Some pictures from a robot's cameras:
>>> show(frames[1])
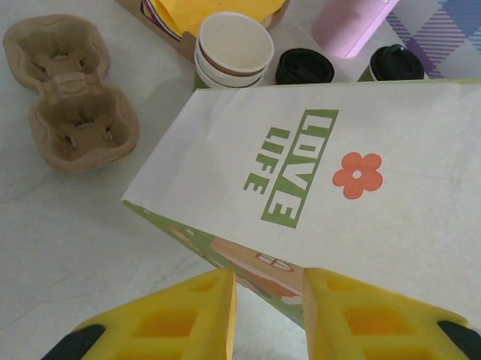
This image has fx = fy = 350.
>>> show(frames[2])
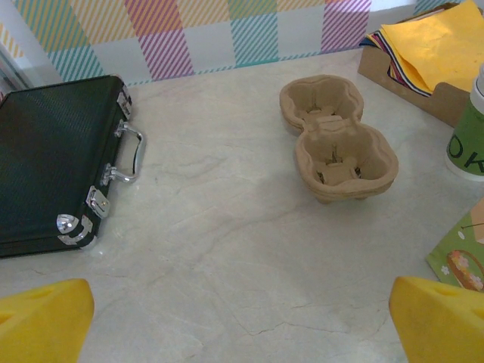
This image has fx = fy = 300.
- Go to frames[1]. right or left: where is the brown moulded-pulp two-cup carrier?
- left
